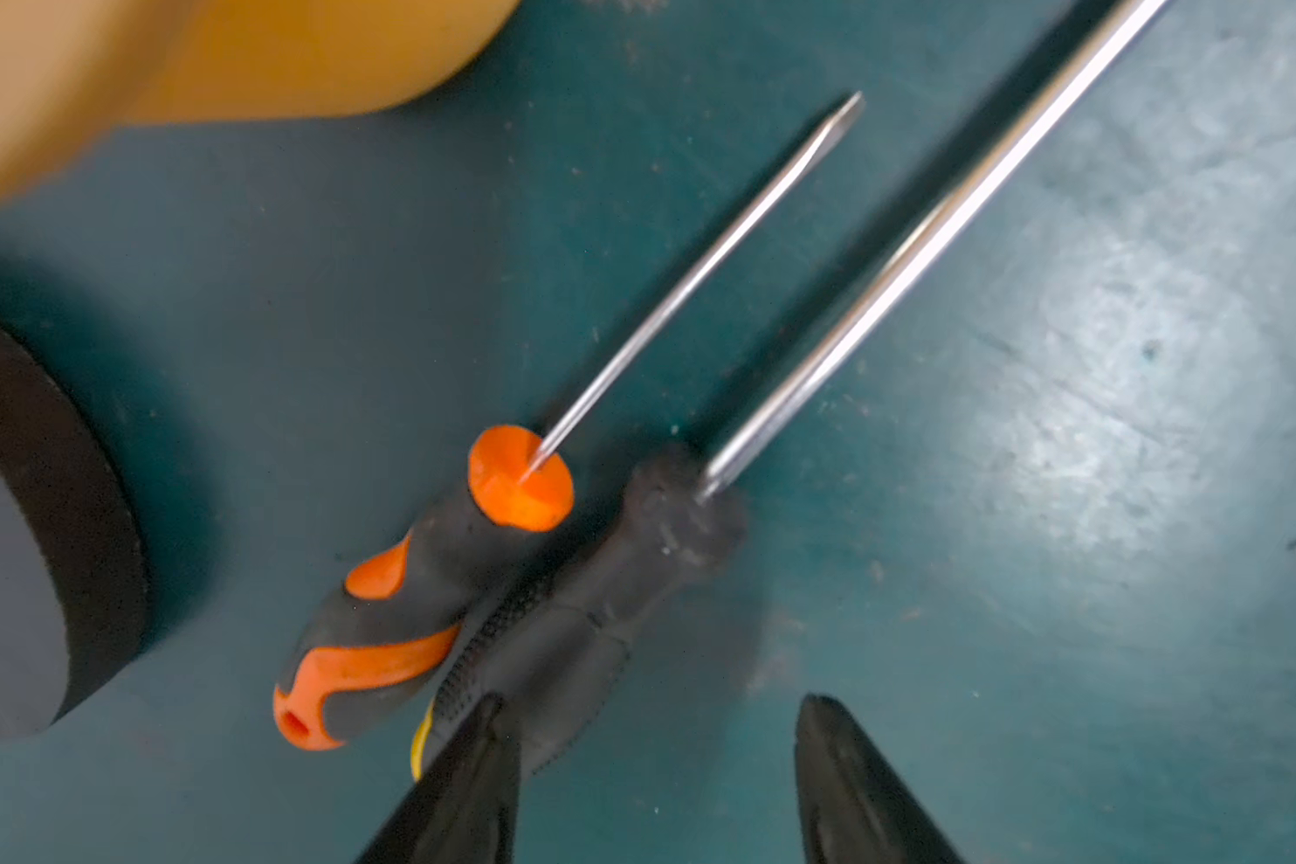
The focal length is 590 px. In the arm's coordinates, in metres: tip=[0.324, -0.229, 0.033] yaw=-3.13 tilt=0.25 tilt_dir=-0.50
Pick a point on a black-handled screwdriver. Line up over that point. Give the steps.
Black-handled screwdriver: at (601, 599)
Spot straight below the gripper: (690, 630)
Offset right in the picture: about -0.013 m
Offset up in the picture: about 0.018 m
Picture right, in the arm's axes = (cos(yaw), sin(yaw)) = (cos(-3.13), sin(-3.13)) = (-1.000, -0.012)
Picture up, in the arm's axes = (-sin(yaw), cos(yaw)) = (0.012, -1.000)
Move = offset right * picture right + offset up * picture up = -0.013 * (-1.000, -0.012) + 0.018 * (0.012, -1.000) = (0.013, -0.018) m
Goal = tip + move = (0.324, -0.229) + (0.013, -0.018) = (0.337, -0.247) m
Distance to move = sqrt(0.013^2 + (-0.018)^2) = 0.022 m
Already lined up (within 0.02 m)? 0.022 >= 0.02, so no
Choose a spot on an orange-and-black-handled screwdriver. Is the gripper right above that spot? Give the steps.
Orange-and-black-handled screwdriver: at (411, 608)
Spot straight below the gripper: (690, 630)
Offset right in the picture: about -0.048 m
Offset up in the picture: about 0.013 m
Picture right, in the arm's axes = (cos(yaw), sin(yaw)) = (cos(-3.13), sin(-3.13)) = (-1.000, -0.012)
Picture up, in the arm's axes = (-sin(yaw), cos(yaw)) = (0.012, -1.000)
Move = offset right * picture right + offset up * picture up = -0.048 * (-1.000, -0.012) + 0.013 * (0.012, -1.000) = (0.048, -0.012) m
Goal = tip + move = (0.324, -0.229) + (0.048, -0.012) = (0.372, -0.241) m
Distance to move = sqrt(0.048^2 + (-0.012)^2) = 0.049 m
Lined up (within 0.02 m)? 0.049 >= 0.02, so no
